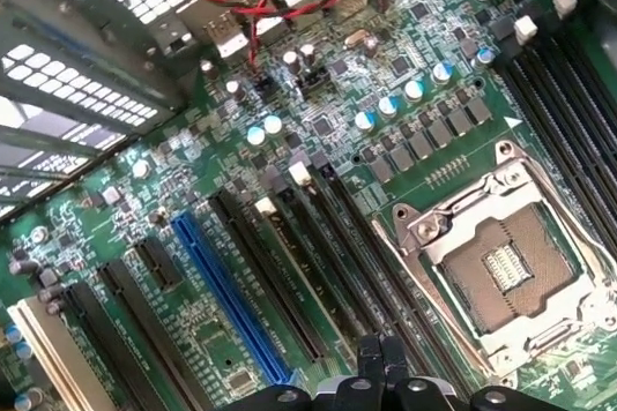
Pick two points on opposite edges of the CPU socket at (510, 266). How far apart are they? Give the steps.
True size: about 8.2 cm
Edge pixels: (460, 192), (561, 341)
Apparent size = sqrt((561 - 460)^2 + (341 - 192)^2) = 180 px
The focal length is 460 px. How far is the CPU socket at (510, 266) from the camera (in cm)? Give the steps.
Depth = focal length * true size / apparent size = 460 * 8.2 / 180 = 21.0 cm
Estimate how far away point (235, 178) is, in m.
0.21
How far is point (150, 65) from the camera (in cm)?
18.9
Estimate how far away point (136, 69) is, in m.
0.17
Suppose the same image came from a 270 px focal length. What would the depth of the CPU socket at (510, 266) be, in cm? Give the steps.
Depth = focal length * true size / apparent size = 270 * 8.2 / 180 = 12.3 cm
